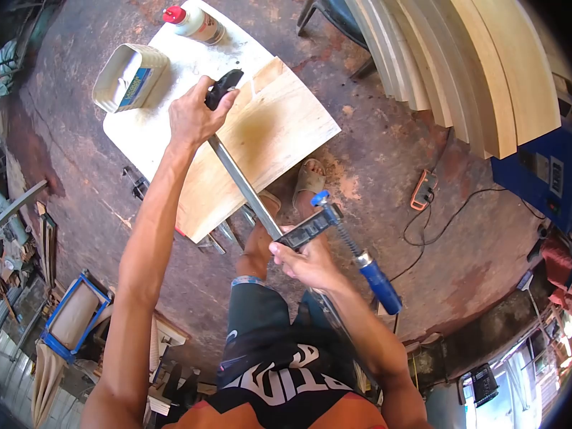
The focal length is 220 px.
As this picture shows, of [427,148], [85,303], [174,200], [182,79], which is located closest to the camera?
[174,200]

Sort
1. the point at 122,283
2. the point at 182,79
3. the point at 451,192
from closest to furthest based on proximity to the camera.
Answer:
the point at 122,283
the point at 182,79
the point at 451,192

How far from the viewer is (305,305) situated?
1.789ft

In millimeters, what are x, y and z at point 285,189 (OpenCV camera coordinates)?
(-2, -114, 1015)

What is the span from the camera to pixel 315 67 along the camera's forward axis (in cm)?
74.2

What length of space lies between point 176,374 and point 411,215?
11.764 feet

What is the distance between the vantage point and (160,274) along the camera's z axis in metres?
0.28

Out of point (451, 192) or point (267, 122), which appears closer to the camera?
point (267, 122)

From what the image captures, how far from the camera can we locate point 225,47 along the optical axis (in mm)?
389

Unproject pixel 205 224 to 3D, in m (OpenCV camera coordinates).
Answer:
(-0.232, 0.029, 0.612)

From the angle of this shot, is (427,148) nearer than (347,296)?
No

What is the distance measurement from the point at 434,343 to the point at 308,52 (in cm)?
248.1

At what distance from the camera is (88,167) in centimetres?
94.4

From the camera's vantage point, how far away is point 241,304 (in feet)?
1.86

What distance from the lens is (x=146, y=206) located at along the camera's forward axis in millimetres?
276

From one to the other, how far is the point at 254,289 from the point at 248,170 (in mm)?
326

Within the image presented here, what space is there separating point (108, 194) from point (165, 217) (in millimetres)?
1200

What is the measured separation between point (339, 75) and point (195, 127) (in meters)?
0.73

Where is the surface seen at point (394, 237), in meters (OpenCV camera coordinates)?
(0.608, 0.122, 1.117)

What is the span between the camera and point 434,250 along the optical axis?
1.12m

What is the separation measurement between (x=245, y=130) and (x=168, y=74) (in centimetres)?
26.7

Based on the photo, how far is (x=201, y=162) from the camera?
0.50 meters

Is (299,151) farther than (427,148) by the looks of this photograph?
No
